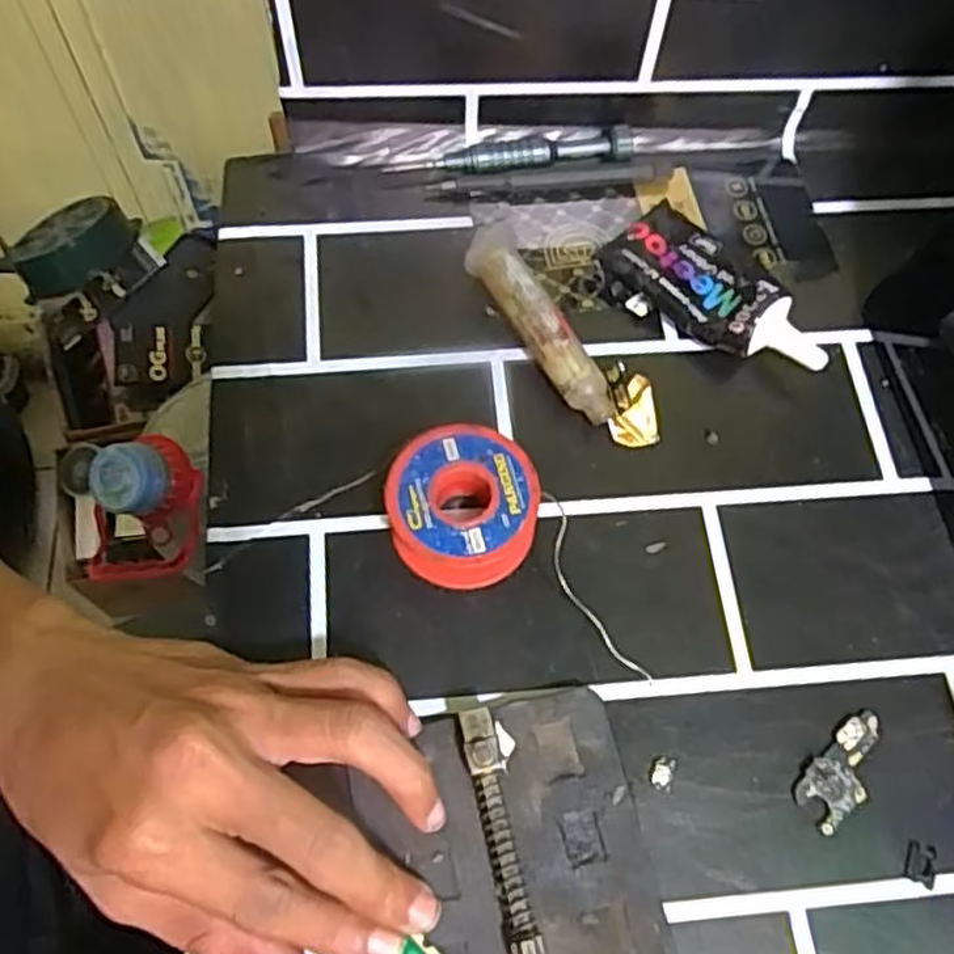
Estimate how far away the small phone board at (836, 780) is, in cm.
29.4
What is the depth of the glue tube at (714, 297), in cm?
36.1
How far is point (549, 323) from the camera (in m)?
0.340
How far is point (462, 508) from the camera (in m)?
0.303
